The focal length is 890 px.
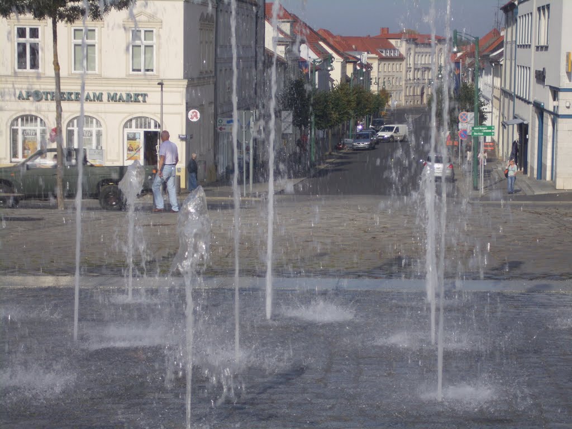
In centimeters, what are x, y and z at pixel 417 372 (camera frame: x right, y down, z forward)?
(110, 131, 743)

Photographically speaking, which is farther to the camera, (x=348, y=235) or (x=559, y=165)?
(x=559, y=165)

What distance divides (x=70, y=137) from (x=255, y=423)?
111ft

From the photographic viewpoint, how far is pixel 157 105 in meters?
37.8

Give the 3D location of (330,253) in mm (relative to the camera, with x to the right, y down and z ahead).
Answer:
(734, 643, 14570)

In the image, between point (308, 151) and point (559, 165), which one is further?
point (308, 151)

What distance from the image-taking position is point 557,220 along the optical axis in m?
20.8

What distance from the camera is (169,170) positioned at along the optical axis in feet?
63.4

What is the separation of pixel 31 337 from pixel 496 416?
4.52 metres

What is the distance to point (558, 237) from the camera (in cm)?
1709

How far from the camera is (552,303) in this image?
10.3m

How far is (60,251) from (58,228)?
339cm

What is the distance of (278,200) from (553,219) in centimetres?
1154

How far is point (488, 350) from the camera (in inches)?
320

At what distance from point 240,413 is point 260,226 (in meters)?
12.6

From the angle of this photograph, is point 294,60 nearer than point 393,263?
No

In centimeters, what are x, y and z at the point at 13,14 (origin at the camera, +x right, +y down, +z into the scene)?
(-1111, -817, 3641)

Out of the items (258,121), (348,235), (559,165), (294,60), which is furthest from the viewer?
(294,60)

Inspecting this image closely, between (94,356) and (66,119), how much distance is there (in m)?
32.0

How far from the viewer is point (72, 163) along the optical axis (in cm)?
2492

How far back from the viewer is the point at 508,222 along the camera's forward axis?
20.2m

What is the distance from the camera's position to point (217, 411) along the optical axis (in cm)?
634

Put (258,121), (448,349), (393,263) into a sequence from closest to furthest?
(448,349) → (393,263) → (258,121)
